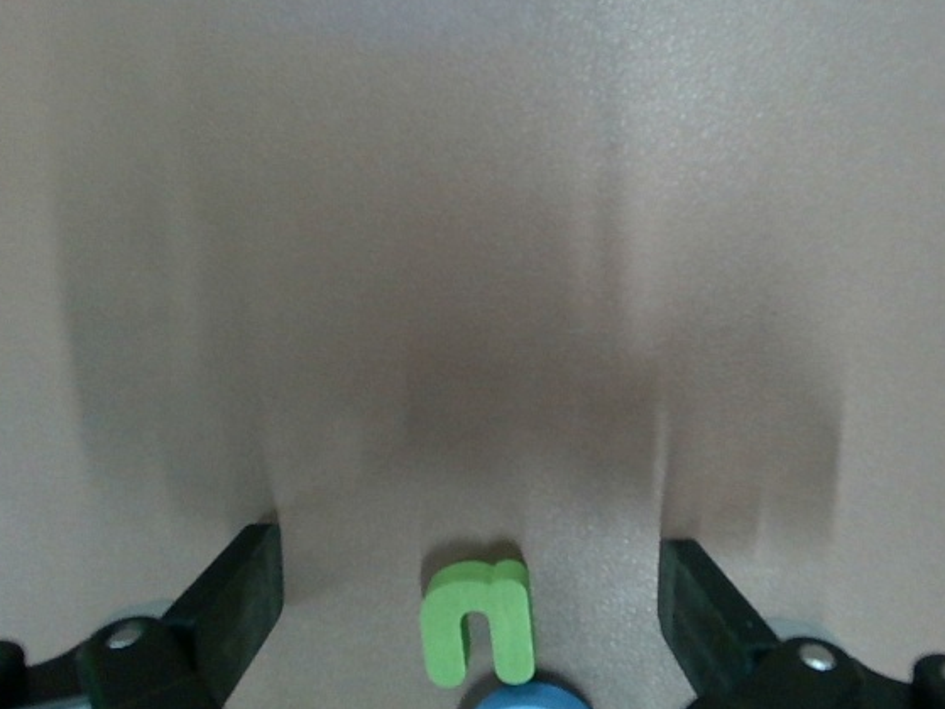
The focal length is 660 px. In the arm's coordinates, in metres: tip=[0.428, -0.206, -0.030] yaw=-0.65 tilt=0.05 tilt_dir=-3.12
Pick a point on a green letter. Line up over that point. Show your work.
Green letter: at (511, 625)
Spot straight below the gripper: (479, 561)
Gap right in the image ≈ 0.009 m
Gap up in the image ≈ 0.001 m
Image right, in the arm's axes = (cos(yaw), sin(yaw)) = (cos(-0.65), sin(-0.65)) = (0.796, -0.605)
Image up, in the arm's axes = (-sin(yaw), cos(yaw)) = (0.605, 0.796)
Move = gap right × image right + gap up × image up = 0.009 × (0.796, -0.605) + 0.001 × (0.605, 0.796) = (0.008, -0.005) m
Target = tip + move = (0.428, -0.206) + (0.008, -0.005) = (0.436, -0.211) m
Length of the move = √(0.008² + (-0.005)²) = 0.009 m
Lined up before the move (within 0.02 m)? 0.009 < 0.02, so yes
